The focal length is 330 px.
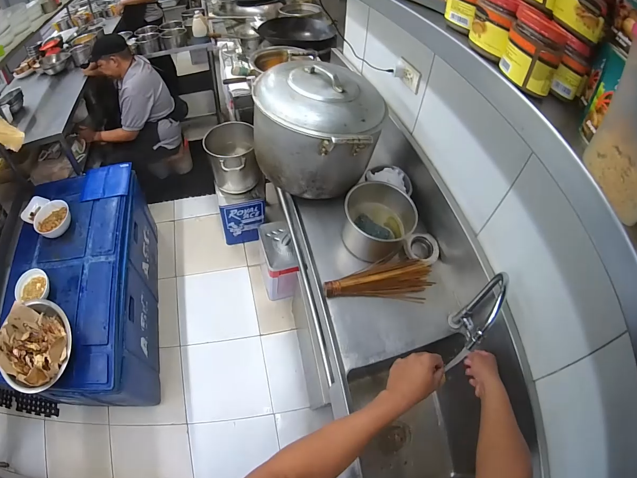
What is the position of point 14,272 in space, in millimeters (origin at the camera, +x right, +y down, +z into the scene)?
(-1218, 171, 905)

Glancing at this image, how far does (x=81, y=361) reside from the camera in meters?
0.80

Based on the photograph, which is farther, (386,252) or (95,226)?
(95,226)

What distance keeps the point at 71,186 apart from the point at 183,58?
2134 mm

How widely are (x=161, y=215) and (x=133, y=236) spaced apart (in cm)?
59.7

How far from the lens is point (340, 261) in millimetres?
901

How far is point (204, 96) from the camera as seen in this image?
2142 mm

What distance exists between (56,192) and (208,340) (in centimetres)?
101.1

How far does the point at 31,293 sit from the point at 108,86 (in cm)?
151.3

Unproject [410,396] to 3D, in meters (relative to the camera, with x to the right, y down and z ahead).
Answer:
(0.166, 0.258, 0.488)

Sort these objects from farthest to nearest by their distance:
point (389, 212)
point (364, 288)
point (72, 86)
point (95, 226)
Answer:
point (72, 86)
point (95, 226)
point (389, 212)
point (364, 288)

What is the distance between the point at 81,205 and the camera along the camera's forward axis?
1113mm

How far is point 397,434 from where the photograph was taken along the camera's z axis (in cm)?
82.5

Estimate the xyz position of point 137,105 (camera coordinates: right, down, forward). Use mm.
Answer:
(-859, -658, 1320)

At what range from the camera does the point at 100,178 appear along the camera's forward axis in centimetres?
121.9

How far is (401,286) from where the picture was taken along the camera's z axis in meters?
0.79

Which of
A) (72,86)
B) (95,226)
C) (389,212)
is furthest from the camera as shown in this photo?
(72,86)

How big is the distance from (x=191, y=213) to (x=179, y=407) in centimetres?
109.1

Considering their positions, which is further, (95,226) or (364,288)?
(95,226)

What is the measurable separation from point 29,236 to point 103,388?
0.78m

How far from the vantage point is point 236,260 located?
1662 millimetres

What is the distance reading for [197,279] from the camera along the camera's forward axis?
157.0 cm

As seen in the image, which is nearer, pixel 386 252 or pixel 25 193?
pixel 386 252
